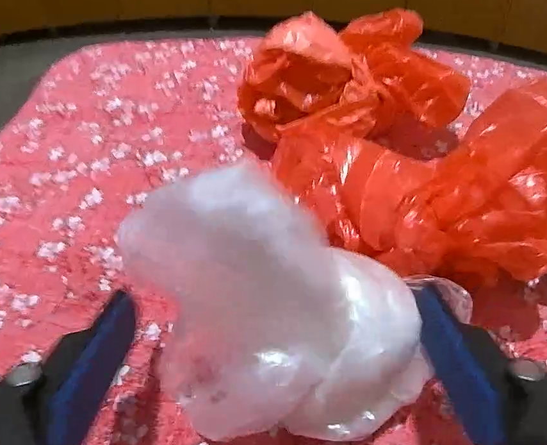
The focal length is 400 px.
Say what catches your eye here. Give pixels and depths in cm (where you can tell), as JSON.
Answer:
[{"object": "clear bag", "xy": [278, 320]}, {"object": "bench", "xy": [22, 166], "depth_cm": 20.0}]

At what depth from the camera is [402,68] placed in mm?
180

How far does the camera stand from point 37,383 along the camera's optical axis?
0.067 meters

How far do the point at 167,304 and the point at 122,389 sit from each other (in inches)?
1.54

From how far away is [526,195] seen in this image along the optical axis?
0.351ft

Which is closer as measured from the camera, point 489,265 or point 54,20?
point 489,265

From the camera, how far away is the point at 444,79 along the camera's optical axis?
18.2cm

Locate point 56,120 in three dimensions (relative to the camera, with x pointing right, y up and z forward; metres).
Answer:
(-0.146, 0.065, 0.229)

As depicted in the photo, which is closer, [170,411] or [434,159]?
[170,411]

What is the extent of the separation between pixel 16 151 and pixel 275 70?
0.170 m

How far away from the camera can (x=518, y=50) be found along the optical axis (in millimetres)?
1406

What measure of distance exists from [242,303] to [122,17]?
162.2 cm

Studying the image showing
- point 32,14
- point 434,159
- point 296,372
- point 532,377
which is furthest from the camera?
point 32,14

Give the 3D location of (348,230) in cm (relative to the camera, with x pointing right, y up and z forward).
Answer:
(2.6, -0.3, 13.6)

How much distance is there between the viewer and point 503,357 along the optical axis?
0.247 ft

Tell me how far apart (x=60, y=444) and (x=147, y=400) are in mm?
69

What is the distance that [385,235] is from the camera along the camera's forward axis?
126mm

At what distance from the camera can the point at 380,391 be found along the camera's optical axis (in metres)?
0.099
